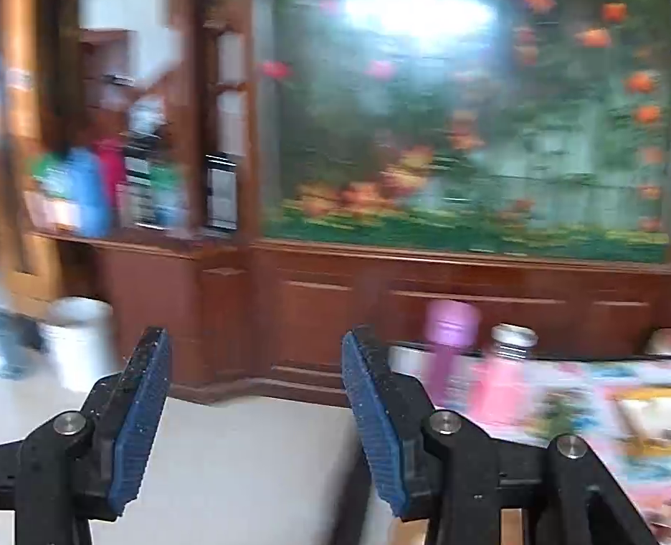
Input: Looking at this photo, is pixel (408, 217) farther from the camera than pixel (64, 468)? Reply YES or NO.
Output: YES
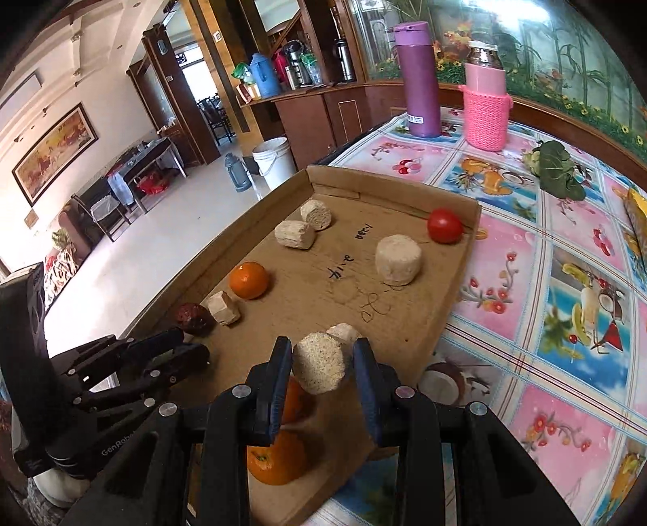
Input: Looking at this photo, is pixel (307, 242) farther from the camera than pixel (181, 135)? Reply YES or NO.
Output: NO
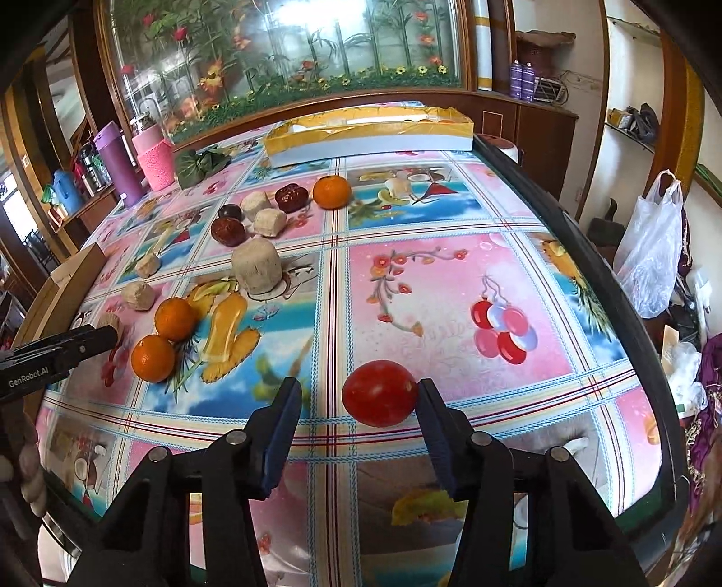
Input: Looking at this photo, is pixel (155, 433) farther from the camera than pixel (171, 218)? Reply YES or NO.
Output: NO
